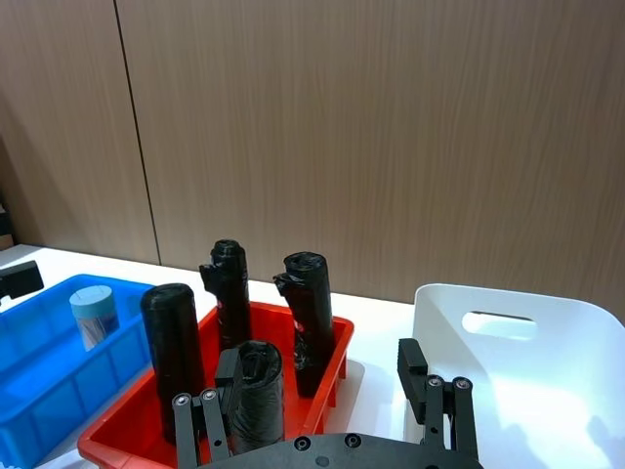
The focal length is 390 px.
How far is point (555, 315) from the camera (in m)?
0.408
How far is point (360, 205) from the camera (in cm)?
59.5
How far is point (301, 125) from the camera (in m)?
0.578
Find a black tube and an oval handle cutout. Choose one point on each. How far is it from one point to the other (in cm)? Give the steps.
Black tube: at (168, 305), depth ≈ 32.5 cm
Oval handle cutout: at (515, 327), depth ≈ 44.7 cm
Difference across the image ≈ 36.3 cm
Depth difference = 44.7 - 32.5 = 12.2 cm
Straight-line distance = sqrt(difference across the image^2 + depth difference^2) = sqrt(36.3^2 + 12.2^2) = 38.3 cm
